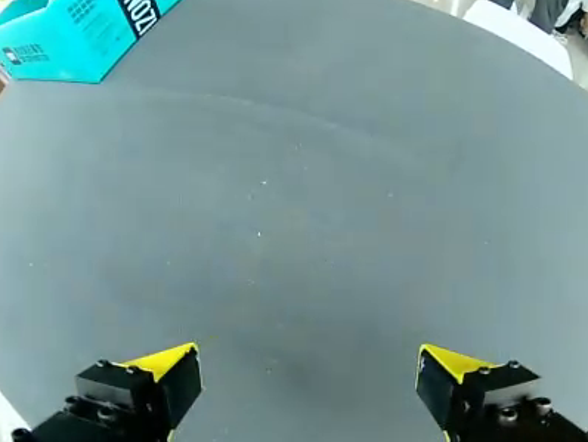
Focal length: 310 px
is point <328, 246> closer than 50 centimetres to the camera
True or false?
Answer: True.
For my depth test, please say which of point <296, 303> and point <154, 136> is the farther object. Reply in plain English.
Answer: point <154, 136>
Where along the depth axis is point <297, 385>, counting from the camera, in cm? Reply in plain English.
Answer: The camera is 20.0 centimetres from point <297, 385>.
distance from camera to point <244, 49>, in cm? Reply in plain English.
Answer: Point <244, 49> sits about 31.6 centimetres away.
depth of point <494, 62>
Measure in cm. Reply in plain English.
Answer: Maybe 30.1 centimetres.
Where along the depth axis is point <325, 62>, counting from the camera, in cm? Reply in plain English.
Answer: Estimated at 30.0 centimetres.
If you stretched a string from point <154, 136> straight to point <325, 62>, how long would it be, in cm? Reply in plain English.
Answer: Approximately 19.3 centimetres.
